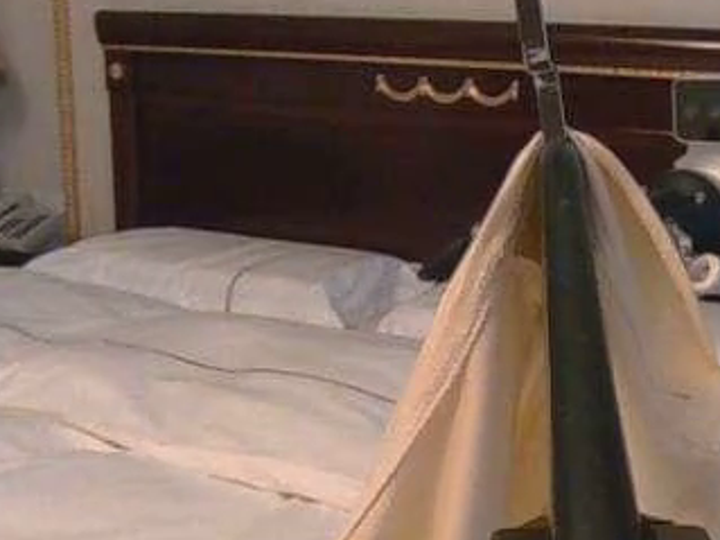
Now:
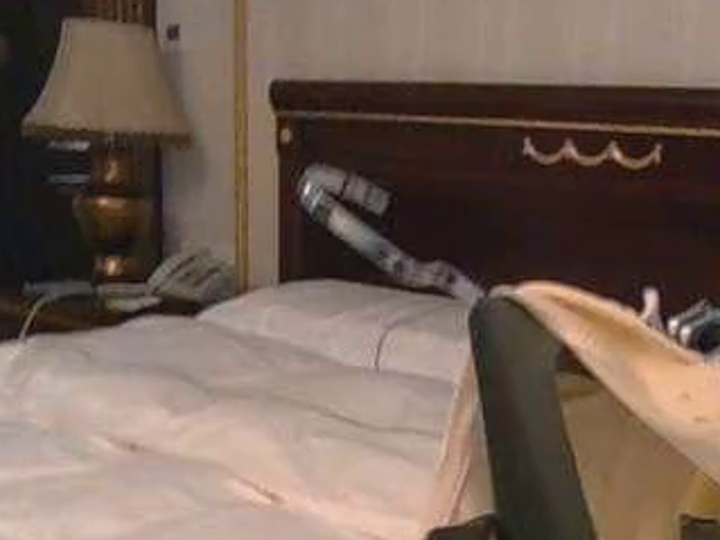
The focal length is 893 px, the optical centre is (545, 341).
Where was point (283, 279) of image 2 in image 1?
[120, 226]
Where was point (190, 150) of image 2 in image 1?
[5, 87]
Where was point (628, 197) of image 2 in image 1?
[486, 134]
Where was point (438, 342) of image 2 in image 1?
[294, 286]
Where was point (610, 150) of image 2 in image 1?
[466, 87]
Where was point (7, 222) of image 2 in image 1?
out of view
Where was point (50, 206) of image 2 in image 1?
out of view
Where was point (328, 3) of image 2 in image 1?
out of view
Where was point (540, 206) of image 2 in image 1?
[395, 146]
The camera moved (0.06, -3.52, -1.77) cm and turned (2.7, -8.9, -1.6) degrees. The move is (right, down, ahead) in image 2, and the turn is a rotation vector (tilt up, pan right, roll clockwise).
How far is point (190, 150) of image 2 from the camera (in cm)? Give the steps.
Same point in image 1: (5, 87)
Lens distortion: small
Corrected for the turn = (5, 87) rotated by (-2.7, 8.9, 1.6) degrees = (190, 137)
Shift in y = 137 - 150 = -13 px
Pixels from centre = 137 - 341 = -204 px
Depth = (focal length · move down - pixels from centre · move ahead) / shift = (893 · (-3.52) - (-204) · (-1.77)) / (-13) = (-3143.36 - 361.08) / (-13) = -3504.44 / (-13) = 269.6 cm
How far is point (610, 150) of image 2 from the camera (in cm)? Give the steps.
Same point in image 1: (466, 87)
Lens distortion: small
Corrected for the turn = (466, 87) rotated by (-2.7, 8.9, 1.6) degrees = (612, 132)
Shift in y = 132 - 150 = -18 px
Pixels from centre = 132 - 341 = -209 px
Depth = (focal length · move down - pixels from centre · move ahead) / shift = (893 · (-3.52) - (-209) · (-1.77)) / (-18) = (-3143.36 - 369.93) / (-18) = -3513.29 / (-18) = 195.2 cm
